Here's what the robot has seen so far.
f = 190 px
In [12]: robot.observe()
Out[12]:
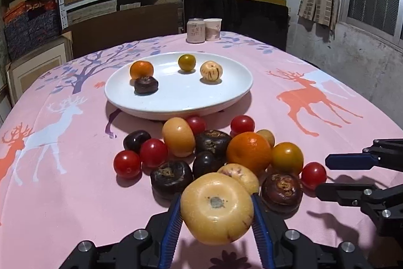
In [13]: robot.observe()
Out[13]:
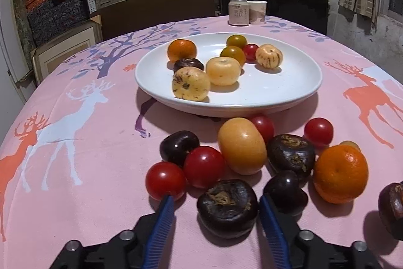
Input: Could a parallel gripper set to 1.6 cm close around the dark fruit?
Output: no
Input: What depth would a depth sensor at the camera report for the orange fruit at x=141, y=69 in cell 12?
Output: approximately 31.1 cm
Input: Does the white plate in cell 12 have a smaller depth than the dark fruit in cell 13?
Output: no
